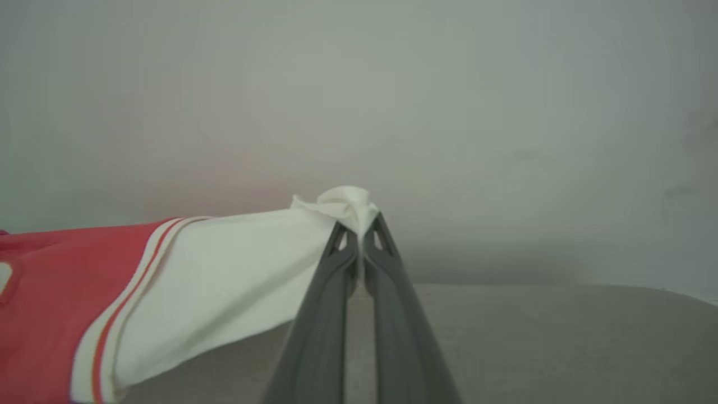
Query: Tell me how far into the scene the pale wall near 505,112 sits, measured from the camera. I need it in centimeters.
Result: 26.5 cm
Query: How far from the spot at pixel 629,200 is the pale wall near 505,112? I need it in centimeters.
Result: 23.0 cm
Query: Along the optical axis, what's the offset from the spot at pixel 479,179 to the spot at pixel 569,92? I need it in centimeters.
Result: -7.0 cm
